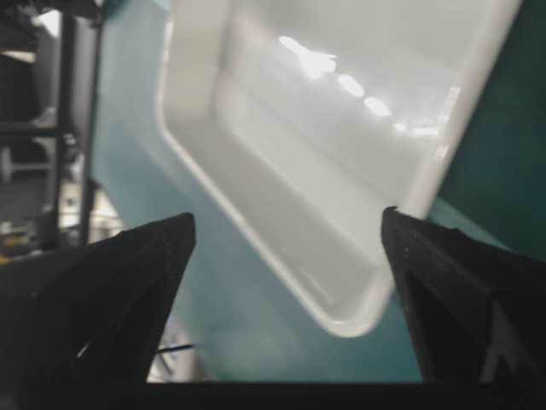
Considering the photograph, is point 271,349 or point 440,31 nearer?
point 440,31

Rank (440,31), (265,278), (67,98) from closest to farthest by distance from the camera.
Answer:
(440,31)
(265,278)
(67,98)

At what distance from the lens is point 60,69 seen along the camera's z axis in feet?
2.698

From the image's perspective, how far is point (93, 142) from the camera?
2.451ft

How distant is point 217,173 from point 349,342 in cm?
14.9

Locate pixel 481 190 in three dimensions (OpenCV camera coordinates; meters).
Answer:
(0.097, -0.010, 0.253)

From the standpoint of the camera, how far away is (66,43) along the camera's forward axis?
0.800 m

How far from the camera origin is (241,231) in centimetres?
44.2

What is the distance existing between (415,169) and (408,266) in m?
0.156

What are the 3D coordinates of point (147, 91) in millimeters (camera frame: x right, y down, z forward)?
(-126, -125, 571)

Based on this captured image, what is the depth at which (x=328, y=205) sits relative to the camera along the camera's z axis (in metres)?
0.344

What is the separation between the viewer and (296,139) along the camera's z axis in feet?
1.196

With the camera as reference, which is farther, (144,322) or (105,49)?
(105,49)

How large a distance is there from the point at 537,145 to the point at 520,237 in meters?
0.040

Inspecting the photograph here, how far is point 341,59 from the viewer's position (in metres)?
0.321

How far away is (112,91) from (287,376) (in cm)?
41.8

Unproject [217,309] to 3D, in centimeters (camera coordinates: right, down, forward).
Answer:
(-4.6, 8.5, 49.2)

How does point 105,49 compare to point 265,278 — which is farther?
point 105,49

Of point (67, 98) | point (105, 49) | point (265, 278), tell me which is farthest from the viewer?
point (67, 98)

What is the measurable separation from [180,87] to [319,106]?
15.3cm

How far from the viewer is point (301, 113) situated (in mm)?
357

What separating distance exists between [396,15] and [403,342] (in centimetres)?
17.4

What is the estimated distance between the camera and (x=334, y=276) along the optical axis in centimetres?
31.7
